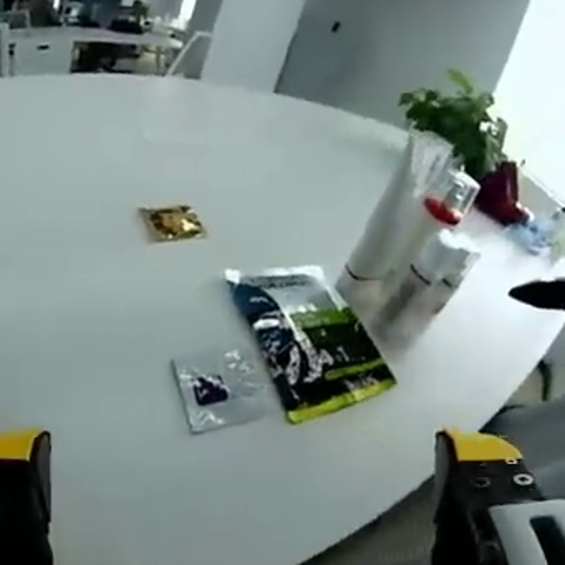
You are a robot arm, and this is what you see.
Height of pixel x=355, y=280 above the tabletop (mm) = 31
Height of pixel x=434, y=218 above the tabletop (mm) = 119
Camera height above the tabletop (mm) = 219
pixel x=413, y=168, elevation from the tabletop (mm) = 158
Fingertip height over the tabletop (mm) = 102
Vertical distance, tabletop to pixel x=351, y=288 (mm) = 20
